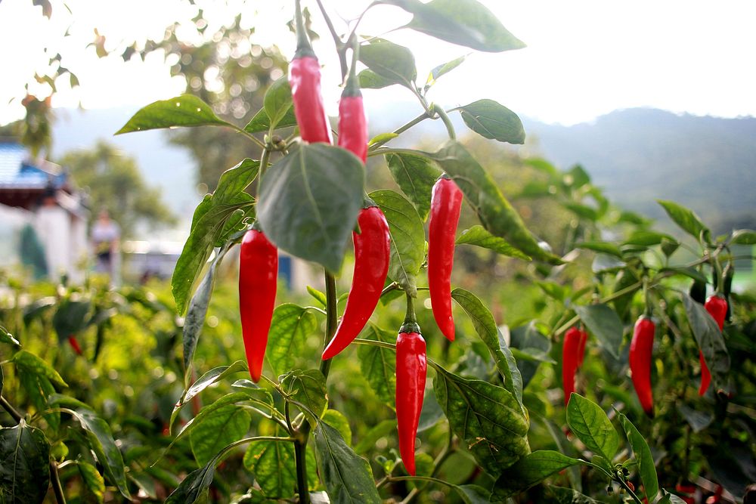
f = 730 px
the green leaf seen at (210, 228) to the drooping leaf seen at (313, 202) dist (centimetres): 11.4
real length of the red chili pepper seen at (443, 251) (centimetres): 8.3
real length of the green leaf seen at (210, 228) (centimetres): 8.8
